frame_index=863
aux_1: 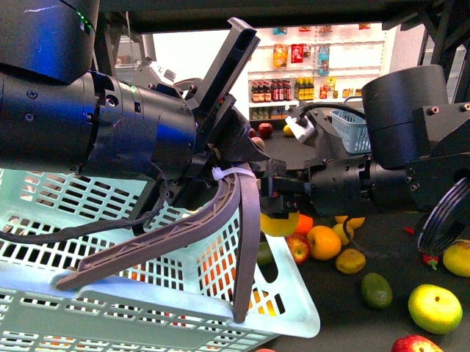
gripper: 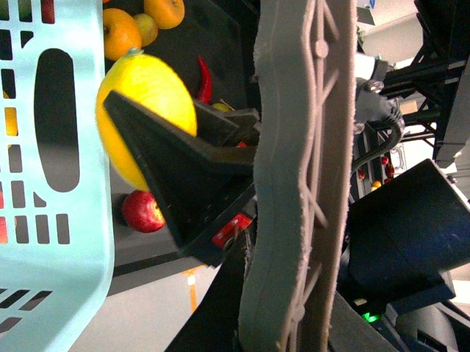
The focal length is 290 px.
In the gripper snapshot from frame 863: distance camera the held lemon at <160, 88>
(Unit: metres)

The camera is 0.147 meters from the held lemon at <160, 88>.

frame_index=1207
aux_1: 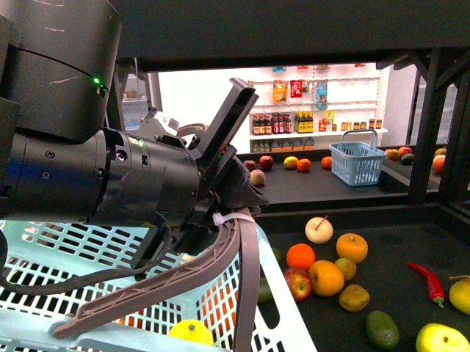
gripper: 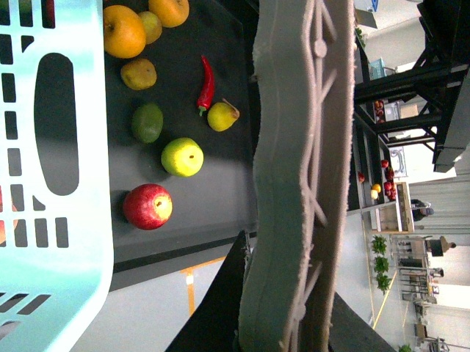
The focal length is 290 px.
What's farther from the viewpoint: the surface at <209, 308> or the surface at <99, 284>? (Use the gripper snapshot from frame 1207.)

The surface at <99, 284>, it's more distant.

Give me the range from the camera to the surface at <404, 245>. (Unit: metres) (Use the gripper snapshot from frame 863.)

Its depth is about 0.151 meters.

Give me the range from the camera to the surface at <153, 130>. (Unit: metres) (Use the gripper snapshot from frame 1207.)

That's 0.531 meters.

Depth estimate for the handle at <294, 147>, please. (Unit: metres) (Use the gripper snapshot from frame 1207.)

Roughly 0.064 meters from the viewpoint.

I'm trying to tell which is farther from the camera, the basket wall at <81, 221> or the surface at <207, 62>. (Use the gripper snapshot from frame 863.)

the surface at <207, 62>

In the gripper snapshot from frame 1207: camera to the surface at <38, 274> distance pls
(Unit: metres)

Its depth is about 0.216 meters.

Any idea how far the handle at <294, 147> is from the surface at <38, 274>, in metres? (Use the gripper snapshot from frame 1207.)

I'd say 0.233 meters.

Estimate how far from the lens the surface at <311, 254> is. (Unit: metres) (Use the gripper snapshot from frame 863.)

I'd estimate 0.067 meters.

